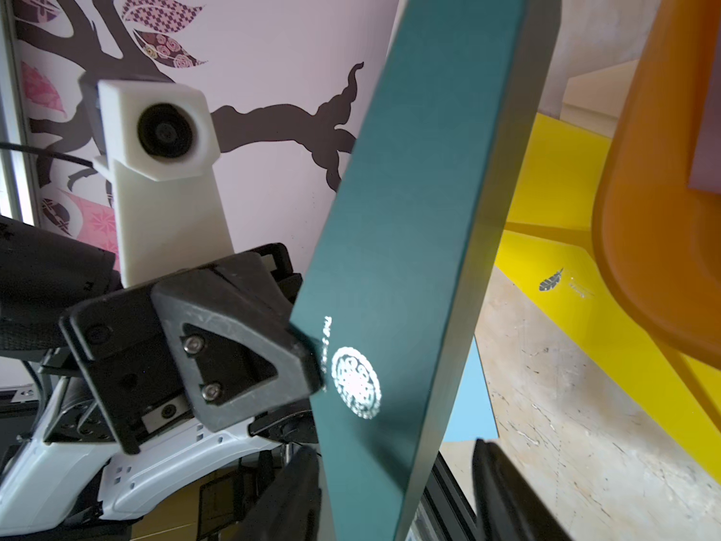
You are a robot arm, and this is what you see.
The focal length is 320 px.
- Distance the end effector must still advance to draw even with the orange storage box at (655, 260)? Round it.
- ~7 cm
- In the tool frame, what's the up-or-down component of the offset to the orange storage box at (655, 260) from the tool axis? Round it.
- 3 cm up
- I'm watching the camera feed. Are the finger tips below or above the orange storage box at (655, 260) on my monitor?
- below
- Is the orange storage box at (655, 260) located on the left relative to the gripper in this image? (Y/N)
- N
